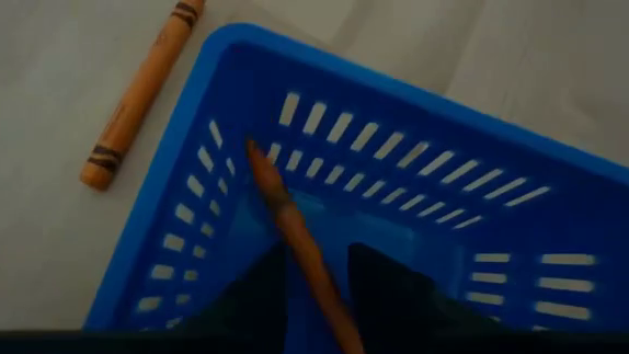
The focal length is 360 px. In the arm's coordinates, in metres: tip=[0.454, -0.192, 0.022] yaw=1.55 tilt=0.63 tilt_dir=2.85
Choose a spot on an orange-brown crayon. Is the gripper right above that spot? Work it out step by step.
Orange-brown crayon: pixel (305, 258)
Where the gripper would land: (318, 264)
Gap right in the image ≈ -0.005 m
Gap up in the image ≈ 0.002 m
Image right, in the arm's axes = (cos(yaw), sin(yaw)) = (cos(1.55), sin(1.55)) = (0.021, 1.000)
Image up, in the arm's axes = (-sin(yaw), cos(yaw)) = (-1.000, 0.021)
Move = gap right * image right + gap up * image up = -0.005 * (0.021, 1.000) + 0.002 * (-1.000, 0.021) = (-0.002, -0.005) m
Target = tip + move = (0.454, -0.192) + (-0.002, -0.005) = (0.452, -0.197) m
Length of the move = sqrt((-0.002)^2 + (-0.005)^2) = 0.005 m
Lined up (within 0.02 m)? 0.005 < 0.02, so yes
